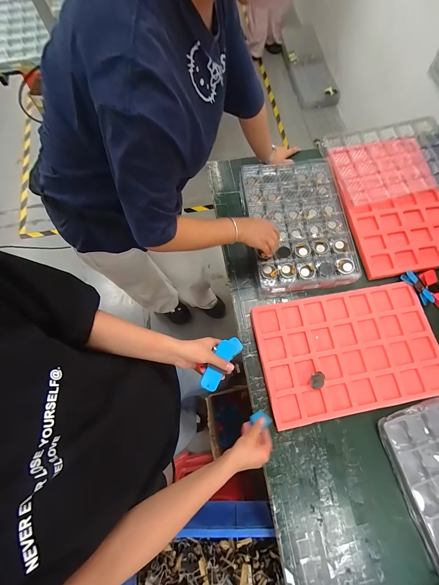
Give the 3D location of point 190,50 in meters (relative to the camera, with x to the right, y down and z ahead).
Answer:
(-0.040, -0.367, 0.422)

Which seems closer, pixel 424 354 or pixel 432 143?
pixel 424 354

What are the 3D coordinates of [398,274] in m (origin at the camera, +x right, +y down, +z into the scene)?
(0.553, -0.049, 0.703)

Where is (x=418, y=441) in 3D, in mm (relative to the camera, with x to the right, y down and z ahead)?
(501, 378, 523)

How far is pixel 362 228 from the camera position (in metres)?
0.760

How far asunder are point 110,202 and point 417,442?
0.966 metres

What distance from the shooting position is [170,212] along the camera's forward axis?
509 millimetres

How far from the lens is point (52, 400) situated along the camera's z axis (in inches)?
9.70

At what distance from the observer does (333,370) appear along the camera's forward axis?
1.993 feet

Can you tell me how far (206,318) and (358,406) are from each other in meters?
1.025

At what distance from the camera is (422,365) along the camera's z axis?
595mm

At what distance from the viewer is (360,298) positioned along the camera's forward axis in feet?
2.224

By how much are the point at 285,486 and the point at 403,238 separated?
799 millimetres

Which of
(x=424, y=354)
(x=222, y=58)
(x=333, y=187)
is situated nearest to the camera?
(x=222, y=58)

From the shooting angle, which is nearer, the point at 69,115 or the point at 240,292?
the point at 69,115

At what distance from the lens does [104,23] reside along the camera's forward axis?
351 mm

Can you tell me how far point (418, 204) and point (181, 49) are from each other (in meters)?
0.812

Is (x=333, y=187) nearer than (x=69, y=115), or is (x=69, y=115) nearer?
(x=69, y=115)

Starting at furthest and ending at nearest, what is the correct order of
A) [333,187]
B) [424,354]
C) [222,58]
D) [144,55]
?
[333,187] → [424,354] → [222,58] → [144,55]

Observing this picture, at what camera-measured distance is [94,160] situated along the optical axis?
556 mm

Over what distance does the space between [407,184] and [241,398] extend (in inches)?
43.45

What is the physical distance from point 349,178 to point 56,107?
31.66 inches

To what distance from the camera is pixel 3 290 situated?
26.8 centimetres
